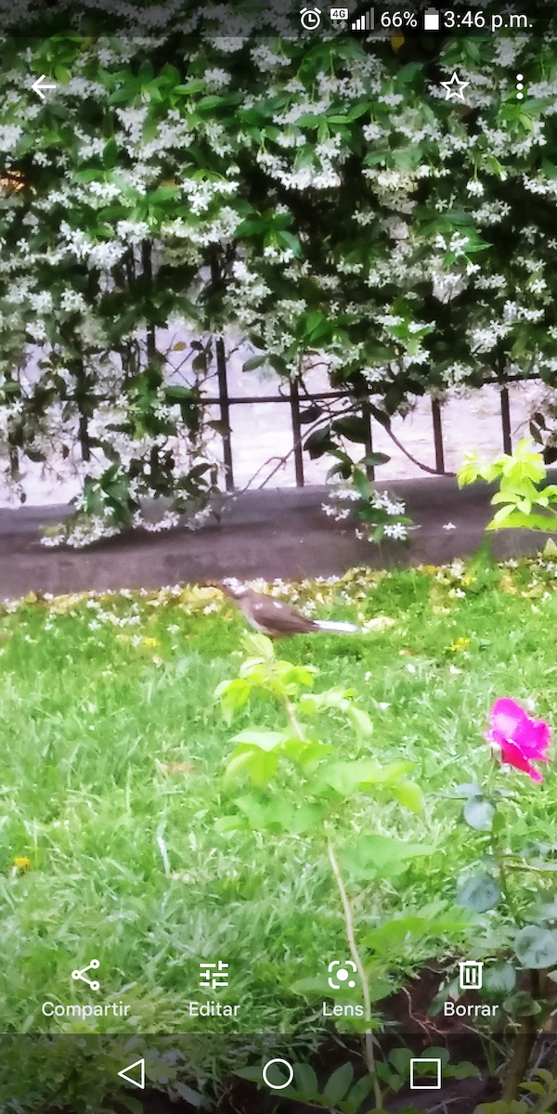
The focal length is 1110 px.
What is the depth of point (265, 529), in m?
2.06
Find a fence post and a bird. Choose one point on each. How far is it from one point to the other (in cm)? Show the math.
Fence post: pixel (224, 412), depth ≈ 203.5 cm
Bird: pixel (278, 614), depth ≈ 205.2 cm
Offset in the image plane ≈ 38.3 cm
Depth offset = 205.2 - 203.5 = 1.7 cm
Straight-line distance = sqrt(offset in the image plane^2 + depth offset^2) = sqrt(38.3^2 + 1.7^2) = 38.3 cm
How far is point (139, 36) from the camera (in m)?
1.96
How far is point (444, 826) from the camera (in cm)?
198.2
